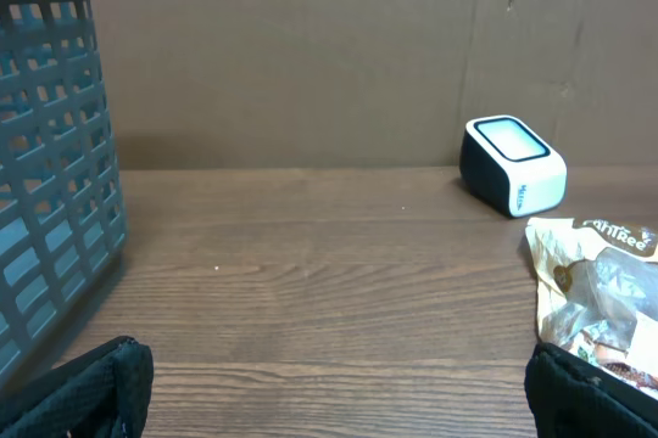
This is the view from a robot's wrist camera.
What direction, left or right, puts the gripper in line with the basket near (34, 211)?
Left.

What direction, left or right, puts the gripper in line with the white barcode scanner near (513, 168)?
Right.

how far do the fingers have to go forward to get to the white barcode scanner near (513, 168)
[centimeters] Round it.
37 centimeters or so.

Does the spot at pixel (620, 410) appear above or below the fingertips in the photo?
The spot at pixel (620, 410) appears below the fingertips in the photo.

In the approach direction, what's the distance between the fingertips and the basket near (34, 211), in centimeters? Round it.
Roughly 16 centimeters.

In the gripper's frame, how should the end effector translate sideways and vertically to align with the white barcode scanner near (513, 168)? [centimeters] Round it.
The gripper should go 21 centimeters to the right and 8 centimeters down.

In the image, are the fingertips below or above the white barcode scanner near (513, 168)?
In the image, the fingertips are below the white barcode scanner near (513, 168).

